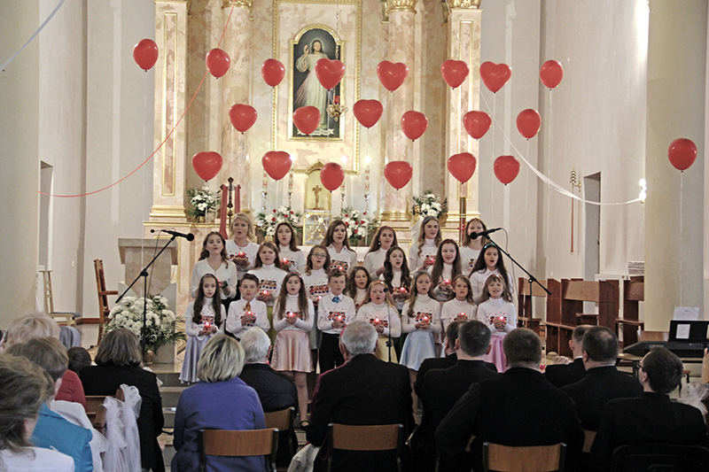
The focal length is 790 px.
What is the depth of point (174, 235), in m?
7.125
